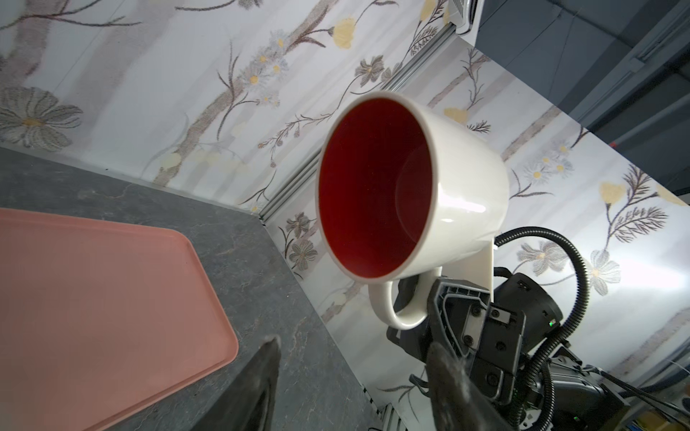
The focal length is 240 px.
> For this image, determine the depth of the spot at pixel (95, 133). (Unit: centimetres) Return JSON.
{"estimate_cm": 44.1}
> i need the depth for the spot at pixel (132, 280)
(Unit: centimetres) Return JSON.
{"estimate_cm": 35.8}
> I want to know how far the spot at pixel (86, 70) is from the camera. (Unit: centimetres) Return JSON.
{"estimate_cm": 38.3}
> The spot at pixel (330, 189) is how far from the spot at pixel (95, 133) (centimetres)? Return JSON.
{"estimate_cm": 56.3}
